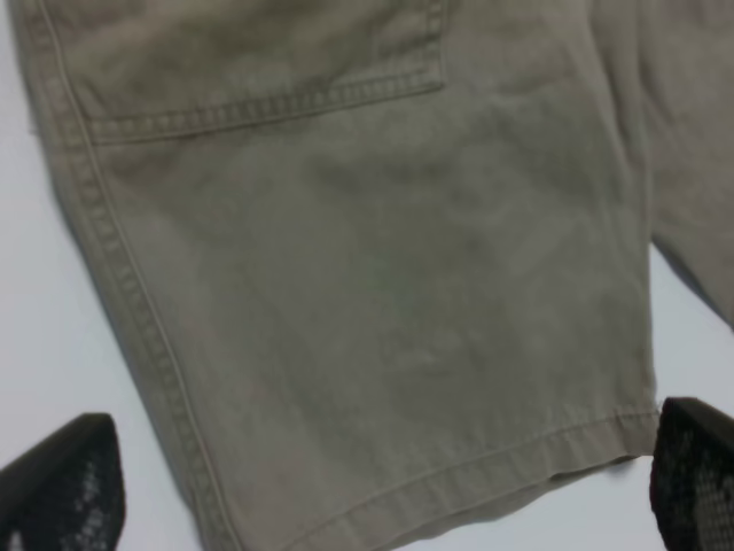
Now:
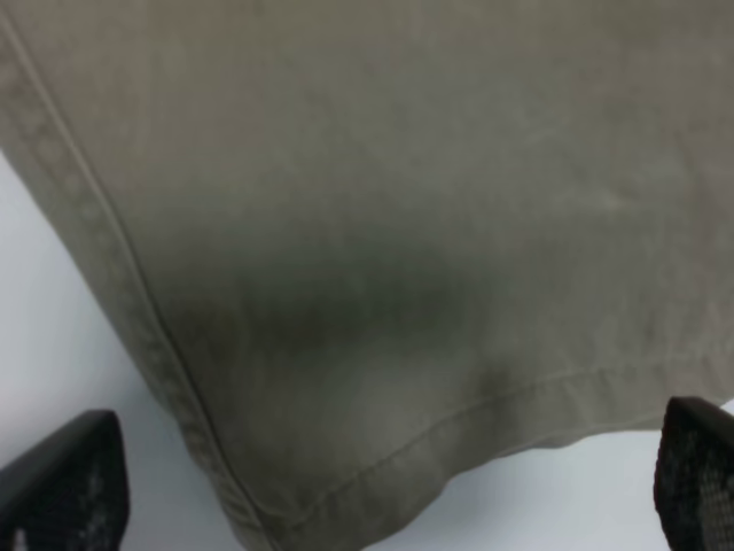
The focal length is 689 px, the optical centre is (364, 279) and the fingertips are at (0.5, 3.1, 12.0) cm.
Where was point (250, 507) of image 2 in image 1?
[235, 538]
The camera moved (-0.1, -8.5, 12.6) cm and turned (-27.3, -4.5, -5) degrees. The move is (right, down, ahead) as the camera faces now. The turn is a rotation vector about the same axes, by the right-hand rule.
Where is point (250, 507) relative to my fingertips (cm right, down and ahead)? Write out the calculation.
In image 1: (235, 538)
Lens distortion: small
With the camera's turn undone = (235, 538) rotated by (27.3, 4.5, 5) degrees = (290, 188)
Parallax in y = 188 - 507 = -319 px
Pixels from centre = 188 - 279 = -91 px
Depth = (focal length · move down - pixels from centre · move ahead) / parallax = (689 · (-8.5) - (-91) · 12.6) / (-319) = (-5856.5 - (-1146.6)) / (-319) = -4709.9 / (-319) = 14.8 cm
Right of the camera = (x - centre x) · depth / focal length = (250 - 364) · 14.8 / 689 = -2.4 cm
Down from the camera = (y - centre y) · depth / focal length = (507 - 279) · 14.8 / 689 = 4.9 cm
Offset = (right, down, depth) - fingertips = (-2.4, 4.9, 14.8) - (0.5, 3.1, 12.0) = (-2.9, 1.8, 2.8) cm
Between the fingers? no
